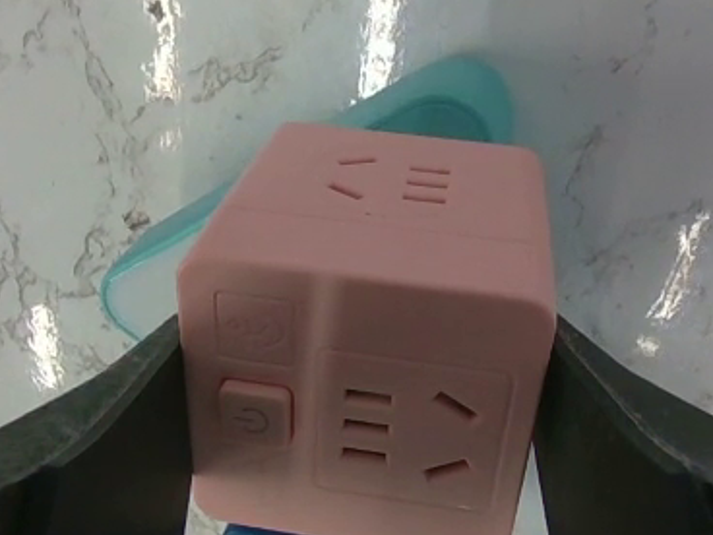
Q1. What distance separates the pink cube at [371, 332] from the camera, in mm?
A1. I'd say 118 mm.

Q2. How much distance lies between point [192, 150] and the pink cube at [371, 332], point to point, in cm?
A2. Looks like 16.1 cm.

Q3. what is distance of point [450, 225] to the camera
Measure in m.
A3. Estimated at 0.130 m.

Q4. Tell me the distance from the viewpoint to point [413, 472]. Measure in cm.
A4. 12.9 cm or so.

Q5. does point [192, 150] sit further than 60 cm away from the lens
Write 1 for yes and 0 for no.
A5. 0

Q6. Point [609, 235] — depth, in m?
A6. Roughly 0.205 m from the viewpoint.

